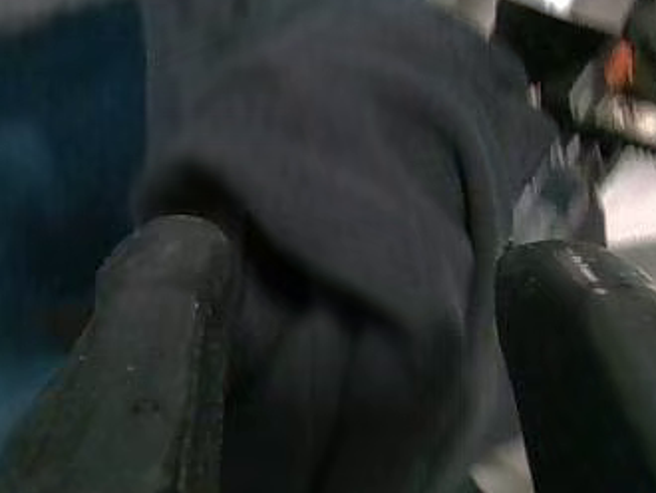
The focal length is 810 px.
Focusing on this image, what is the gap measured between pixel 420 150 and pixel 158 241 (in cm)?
7.0

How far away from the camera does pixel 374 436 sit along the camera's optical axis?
12.2 centimetres

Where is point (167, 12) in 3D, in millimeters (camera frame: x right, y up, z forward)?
(-57, 83, 280)

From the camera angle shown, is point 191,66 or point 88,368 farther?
point 191,66

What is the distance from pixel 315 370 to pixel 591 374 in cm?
5.1

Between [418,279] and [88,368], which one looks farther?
[418,279]

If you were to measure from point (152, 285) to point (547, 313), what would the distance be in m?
0.041

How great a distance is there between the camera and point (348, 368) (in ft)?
0.389

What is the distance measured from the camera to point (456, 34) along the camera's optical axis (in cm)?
17.4

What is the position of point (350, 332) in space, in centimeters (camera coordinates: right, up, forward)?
(0.3, -1.2, 11.8)

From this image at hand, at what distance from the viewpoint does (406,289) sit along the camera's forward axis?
0.118 metres

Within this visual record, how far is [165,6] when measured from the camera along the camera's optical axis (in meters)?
0.275

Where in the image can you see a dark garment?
(344, 277)

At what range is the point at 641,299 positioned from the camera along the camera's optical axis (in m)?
0.078

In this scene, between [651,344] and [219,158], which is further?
[219,158]

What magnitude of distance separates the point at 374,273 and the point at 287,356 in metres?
0.017

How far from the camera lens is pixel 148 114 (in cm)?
31.7

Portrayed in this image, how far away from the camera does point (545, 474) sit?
0.286ft
